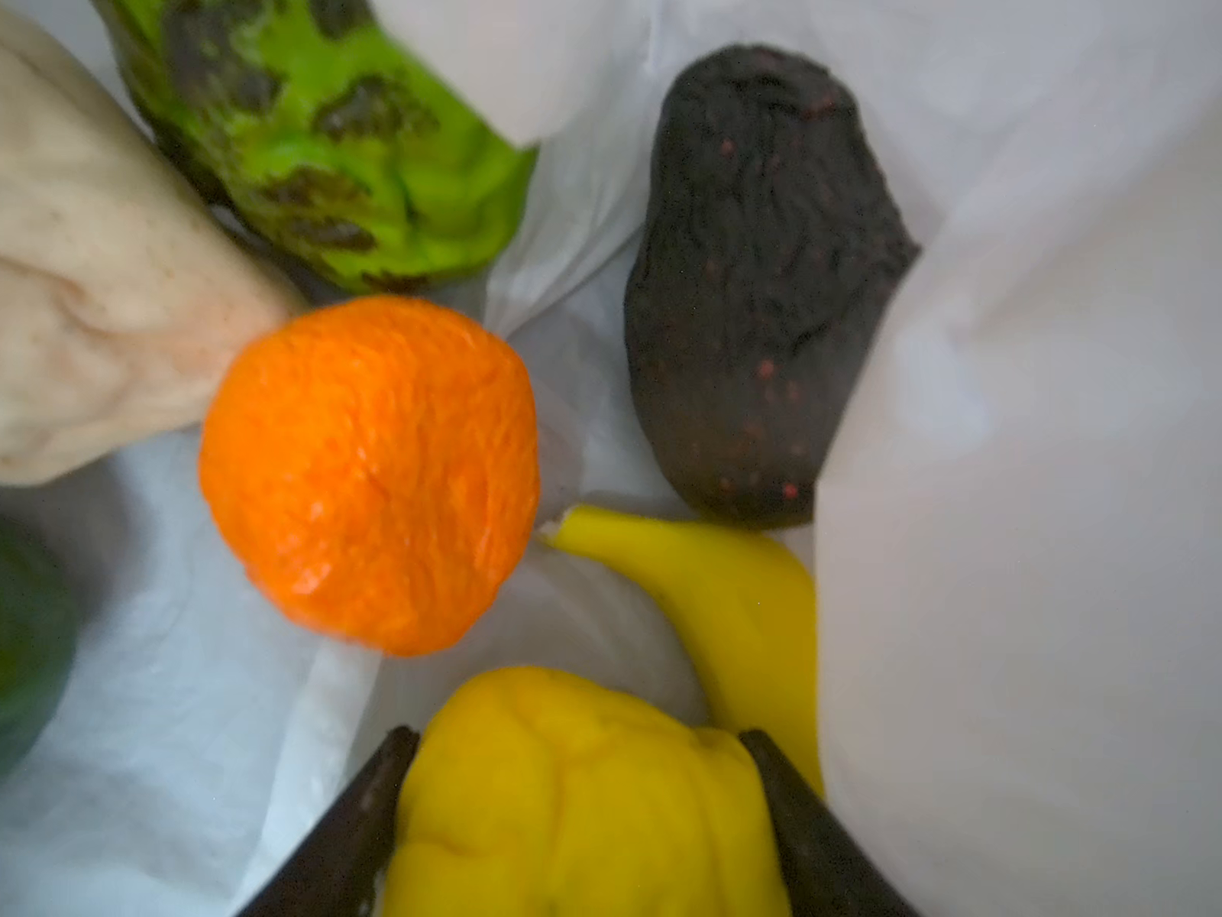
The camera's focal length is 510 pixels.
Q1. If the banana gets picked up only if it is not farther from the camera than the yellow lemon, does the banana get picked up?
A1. No

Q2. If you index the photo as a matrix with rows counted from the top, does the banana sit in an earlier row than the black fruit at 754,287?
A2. No

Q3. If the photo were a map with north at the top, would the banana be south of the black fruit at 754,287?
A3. Yes

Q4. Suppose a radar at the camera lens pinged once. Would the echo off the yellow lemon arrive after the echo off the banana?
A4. No

